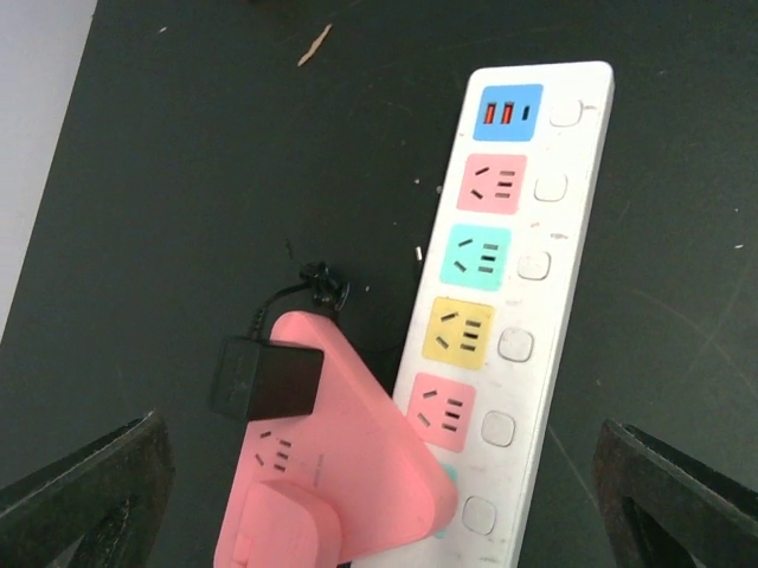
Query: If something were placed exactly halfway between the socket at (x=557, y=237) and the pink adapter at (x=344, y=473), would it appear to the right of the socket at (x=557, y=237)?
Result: no
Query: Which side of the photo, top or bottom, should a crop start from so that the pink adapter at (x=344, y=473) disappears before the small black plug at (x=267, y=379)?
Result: bottom
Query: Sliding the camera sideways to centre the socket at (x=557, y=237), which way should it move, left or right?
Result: right
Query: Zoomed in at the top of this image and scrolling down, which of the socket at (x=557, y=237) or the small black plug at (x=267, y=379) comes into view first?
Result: the socket
